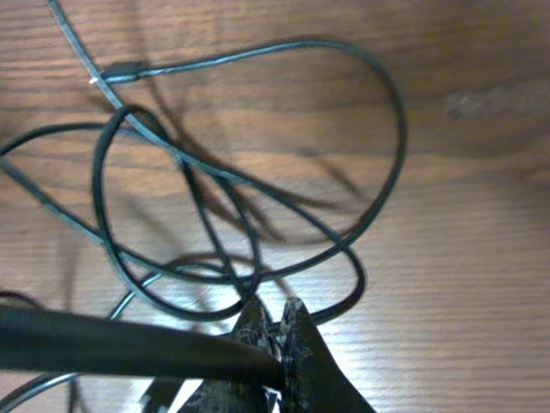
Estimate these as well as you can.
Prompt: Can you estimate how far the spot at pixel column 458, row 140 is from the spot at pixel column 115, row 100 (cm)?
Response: 20.3 cm

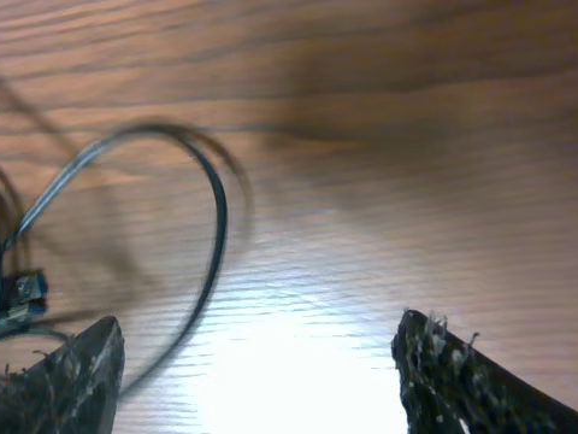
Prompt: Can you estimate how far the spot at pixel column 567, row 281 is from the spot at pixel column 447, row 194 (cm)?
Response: 5.8 cm

